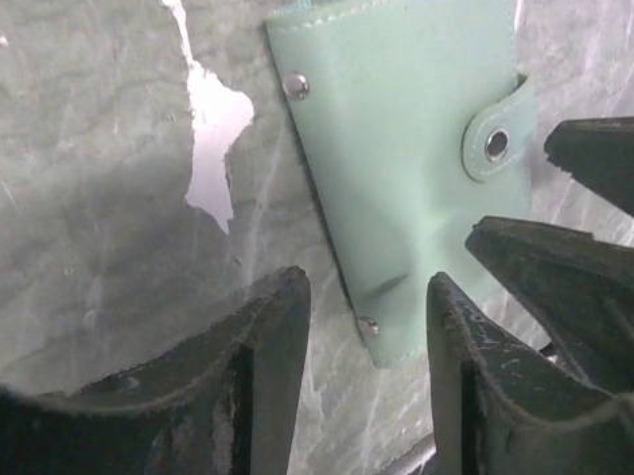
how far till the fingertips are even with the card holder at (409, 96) ~3.6 cm
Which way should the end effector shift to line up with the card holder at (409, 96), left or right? right
